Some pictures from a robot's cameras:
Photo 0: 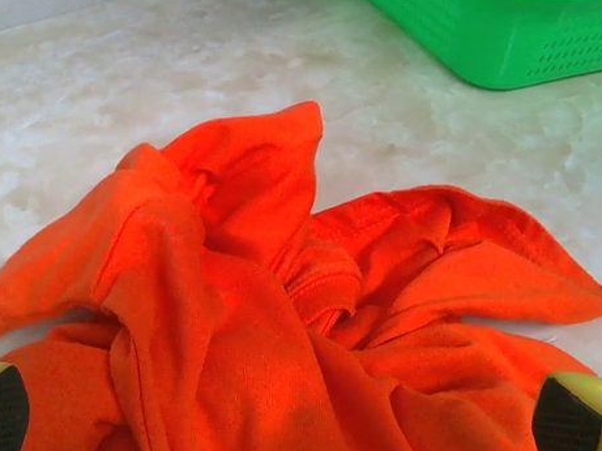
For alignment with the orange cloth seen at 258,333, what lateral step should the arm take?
Left by 0.7 centimeters.
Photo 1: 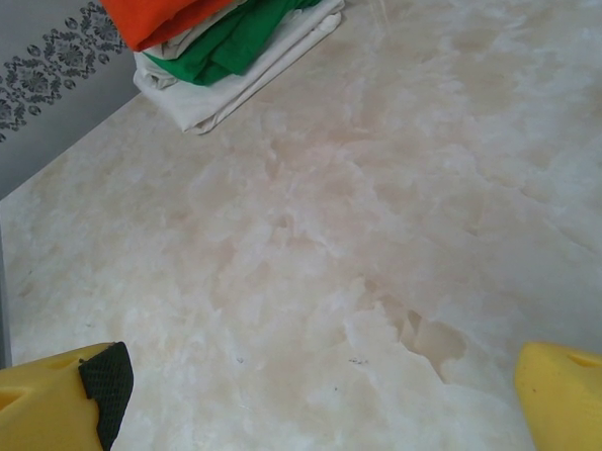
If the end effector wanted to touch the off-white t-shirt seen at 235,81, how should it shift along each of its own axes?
Left by 9.4 centimeters; up by 1.2 centimeters; forward by 39.0 centimeters.
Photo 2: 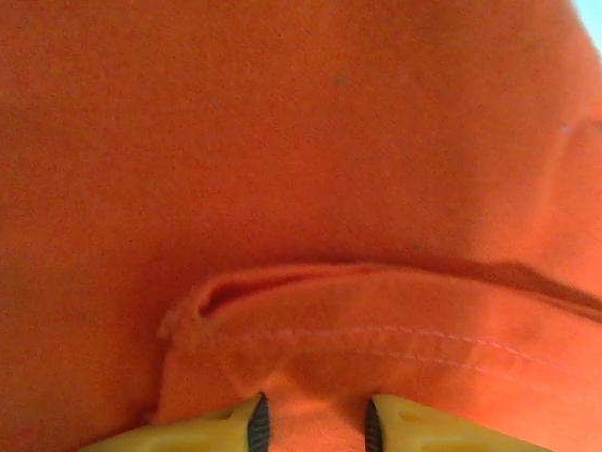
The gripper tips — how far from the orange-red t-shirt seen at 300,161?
About 5.5 centimeters.
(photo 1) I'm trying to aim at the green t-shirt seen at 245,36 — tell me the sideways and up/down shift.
Left by 8.2 centimeters; up by 5.7 centimeters.
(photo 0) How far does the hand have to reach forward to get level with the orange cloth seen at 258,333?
About 6.5 centimeters.
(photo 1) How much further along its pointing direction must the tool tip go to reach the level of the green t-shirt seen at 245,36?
About 41.1 centimeters.
